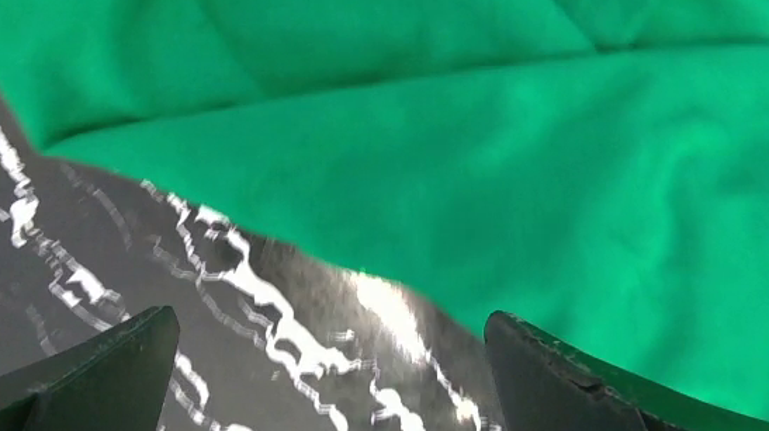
Relative to my fingers, the green hem at x=449, y=118 is on my right.
Ignoring sideways offset, the green hem at x=449, y=118 is ahead of the fingertips along the approach axis by 5 centimetres.
